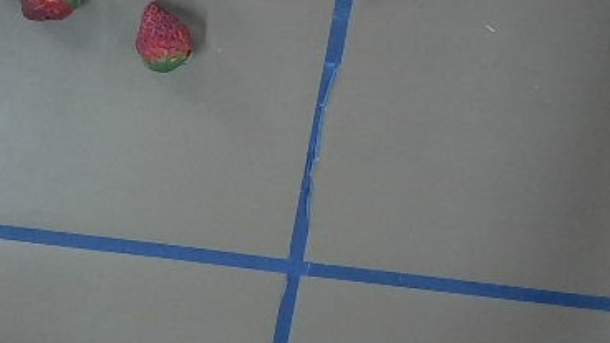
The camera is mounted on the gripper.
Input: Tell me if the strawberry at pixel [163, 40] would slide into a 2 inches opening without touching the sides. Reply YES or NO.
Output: YES.
